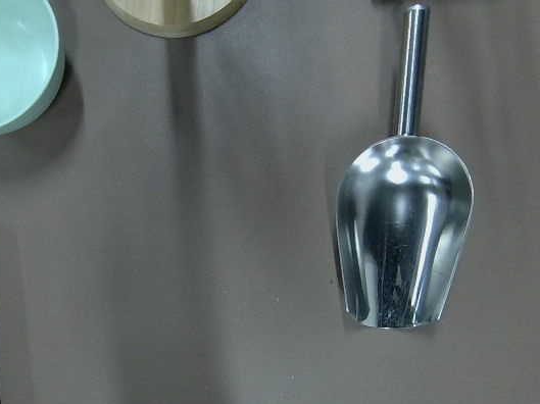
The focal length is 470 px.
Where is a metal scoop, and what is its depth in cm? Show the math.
Location: (404, 193)
Edges: (359, 156), (471, 184)
Size in the image = √((471 − 359)² + (184 − 156)²) = 115 px
Physical size ≈ 8.0 cm
Depth = focal length × physical size / size in the image = 470 × 8.0 / 115 = 32.7 cm
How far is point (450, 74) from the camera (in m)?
0.383
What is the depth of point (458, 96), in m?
0.381
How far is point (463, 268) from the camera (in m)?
0.371
